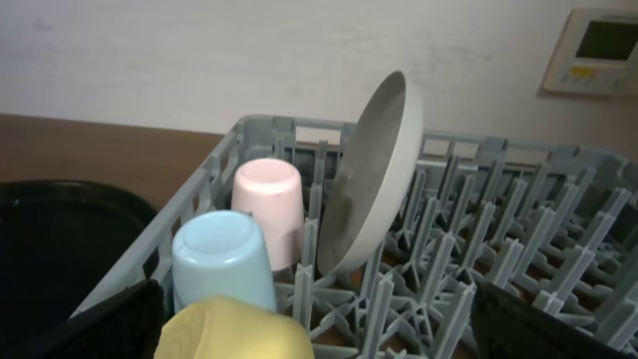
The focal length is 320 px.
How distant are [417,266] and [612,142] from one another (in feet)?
1.818

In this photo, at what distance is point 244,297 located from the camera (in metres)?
0.205

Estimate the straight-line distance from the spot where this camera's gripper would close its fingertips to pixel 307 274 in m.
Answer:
0.122

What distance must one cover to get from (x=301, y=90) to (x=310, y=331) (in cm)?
43.8

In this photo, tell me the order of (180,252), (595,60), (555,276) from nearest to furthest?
(180,252) < (555,276) < (595,60)

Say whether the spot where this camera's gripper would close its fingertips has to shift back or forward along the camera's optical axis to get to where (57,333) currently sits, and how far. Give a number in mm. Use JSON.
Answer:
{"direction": "back", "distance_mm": 33}

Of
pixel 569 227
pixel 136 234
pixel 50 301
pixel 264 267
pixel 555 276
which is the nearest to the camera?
pixel 264 267

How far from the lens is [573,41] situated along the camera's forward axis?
0.528 meters

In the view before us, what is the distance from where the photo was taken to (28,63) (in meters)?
0.600

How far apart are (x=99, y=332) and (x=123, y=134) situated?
638mm

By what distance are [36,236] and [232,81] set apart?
374 mm

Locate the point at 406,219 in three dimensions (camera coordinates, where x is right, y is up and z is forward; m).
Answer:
(0.107, -0.049, 0.385)

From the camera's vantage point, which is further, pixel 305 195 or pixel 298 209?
pixel 305 195

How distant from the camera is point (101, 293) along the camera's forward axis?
172 millimetres

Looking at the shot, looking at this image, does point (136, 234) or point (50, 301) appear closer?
point (50, 301)

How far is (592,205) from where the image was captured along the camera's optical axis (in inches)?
17.46

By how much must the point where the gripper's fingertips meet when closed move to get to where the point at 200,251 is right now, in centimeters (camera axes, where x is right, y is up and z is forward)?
(-7.0, -1.0, 10.1)

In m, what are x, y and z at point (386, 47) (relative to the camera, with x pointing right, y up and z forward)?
(0.120, 0.224, 0.551)

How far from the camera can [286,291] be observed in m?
0.292

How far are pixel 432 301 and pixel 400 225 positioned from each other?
0.387 feet

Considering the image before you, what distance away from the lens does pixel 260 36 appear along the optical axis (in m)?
0.552

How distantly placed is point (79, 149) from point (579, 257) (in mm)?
698

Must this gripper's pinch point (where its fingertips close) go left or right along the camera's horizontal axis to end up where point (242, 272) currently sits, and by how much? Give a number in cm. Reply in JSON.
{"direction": "left", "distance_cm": 4.5}

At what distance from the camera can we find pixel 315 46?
0.554 metres

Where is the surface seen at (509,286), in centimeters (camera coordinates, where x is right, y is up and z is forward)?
(20.0, -11.2, 33.1)

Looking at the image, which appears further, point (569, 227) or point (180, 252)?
point (569, 227)

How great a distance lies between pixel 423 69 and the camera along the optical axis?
0.564 meters
